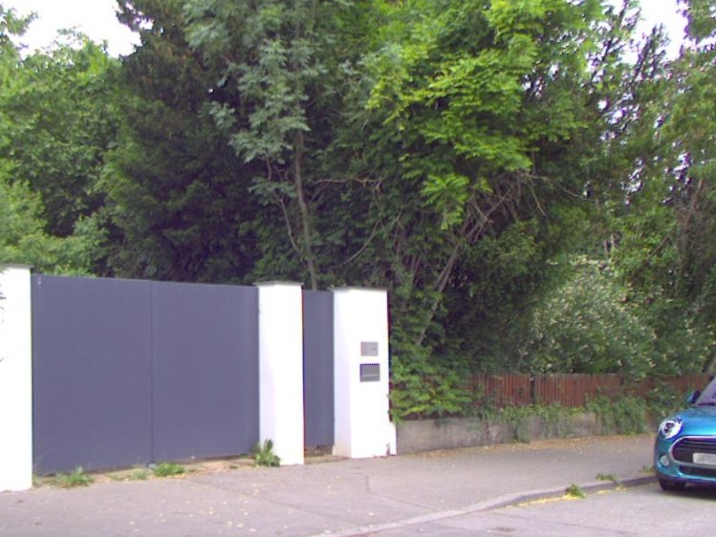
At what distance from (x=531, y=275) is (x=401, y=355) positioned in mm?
2063

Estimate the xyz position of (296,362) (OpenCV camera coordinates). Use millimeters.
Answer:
(-752, 1101, 11618)

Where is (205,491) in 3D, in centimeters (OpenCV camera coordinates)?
(-147, 208, 901)

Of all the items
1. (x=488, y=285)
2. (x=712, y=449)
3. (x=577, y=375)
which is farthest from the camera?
(x=577, y=375)

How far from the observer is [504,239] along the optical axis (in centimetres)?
1330

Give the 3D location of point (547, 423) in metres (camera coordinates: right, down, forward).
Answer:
(3.01, 2.45, 16.17)

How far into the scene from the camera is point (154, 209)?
49.2ft

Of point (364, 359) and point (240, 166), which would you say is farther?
point (240, 166)

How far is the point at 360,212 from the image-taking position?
13852 millimetres

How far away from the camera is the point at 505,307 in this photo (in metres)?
14.1

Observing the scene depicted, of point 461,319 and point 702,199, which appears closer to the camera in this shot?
point 461,319

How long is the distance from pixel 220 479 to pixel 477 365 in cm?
626

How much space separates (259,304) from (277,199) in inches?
157

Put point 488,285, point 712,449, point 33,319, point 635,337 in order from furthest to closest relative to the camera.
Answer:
point 635,337 → point 488,285 → point 712,449 → point 33,319

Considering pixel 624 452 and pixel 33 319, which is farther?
pixel 624 452

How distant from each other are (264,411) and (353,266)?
3.37 meters

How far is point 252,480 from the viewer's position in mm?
9727

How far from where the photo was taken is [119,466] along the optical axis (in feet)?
32.2

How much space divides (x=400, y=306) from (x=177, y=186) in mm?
3992

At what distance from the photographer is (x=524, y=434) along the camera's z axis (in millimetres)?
15593

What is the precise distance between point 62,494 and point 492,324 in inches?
367

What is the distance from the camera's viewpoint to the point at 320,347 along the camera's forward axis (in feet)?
40.4

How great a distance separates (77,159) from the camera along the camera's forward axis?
17.1 meters
